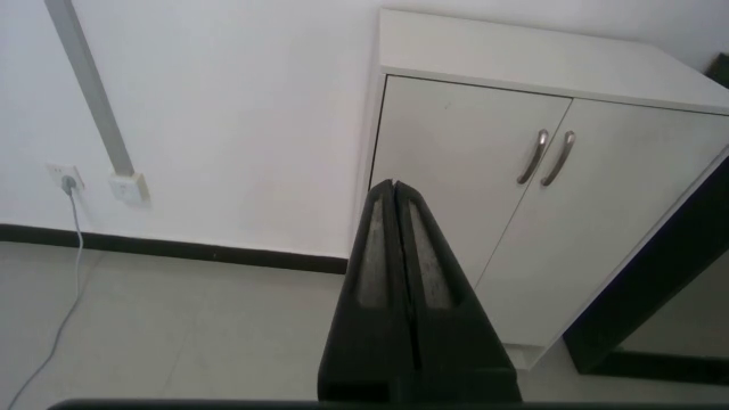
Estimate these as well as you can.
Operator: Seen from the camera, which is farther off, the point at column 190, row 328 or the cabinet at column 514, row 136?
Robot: the point at column 190, row 328
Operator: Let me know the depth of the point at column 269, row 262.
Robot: 1.114 m
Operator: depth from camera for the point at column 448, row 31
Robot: 0.592 m
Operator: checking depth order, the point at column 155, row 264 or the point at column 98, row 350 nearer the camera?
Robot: the point at column 98, row 350
